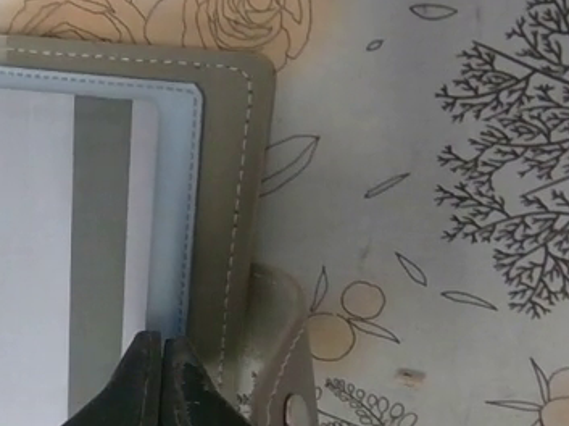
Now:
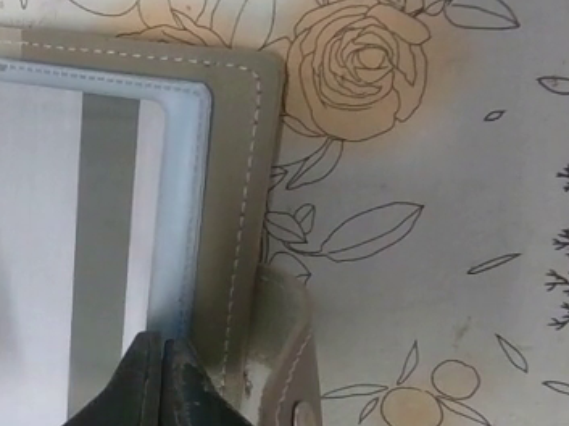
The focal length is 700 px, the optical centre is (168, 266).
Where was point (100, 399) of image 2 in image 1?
on the gripper
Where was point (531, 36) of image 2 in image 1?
out of view
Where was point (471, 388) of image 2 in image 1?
[378, 306]
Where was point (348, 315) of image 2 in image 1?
[260, 249]
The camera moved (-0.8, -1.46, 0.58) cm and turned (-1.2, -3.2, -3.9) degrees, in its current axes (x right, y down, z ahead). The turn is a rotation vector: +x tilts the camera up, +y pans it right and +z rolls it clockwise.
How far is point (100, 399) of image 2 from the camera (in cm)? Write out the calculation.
Same point in image 1: it moves with the camera, so can't triangulate
Depth by eye ≈ 10.5 cm
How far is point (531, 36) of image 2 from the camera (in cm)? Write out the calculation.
Same point in image 1: out of view, so can't triangulate
Depth by eye ≈ 11.5 cm
